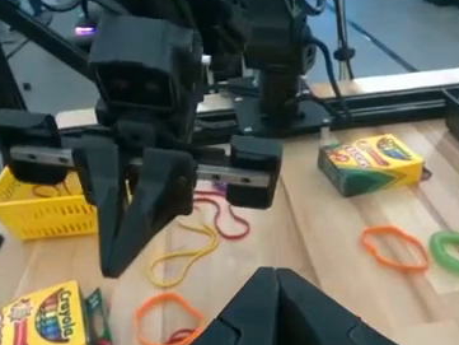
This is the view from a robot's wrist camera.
How much jaw opening does the yellow-and-green crayon box seen at [369, 164] require (cm)? Just the number.
10.4
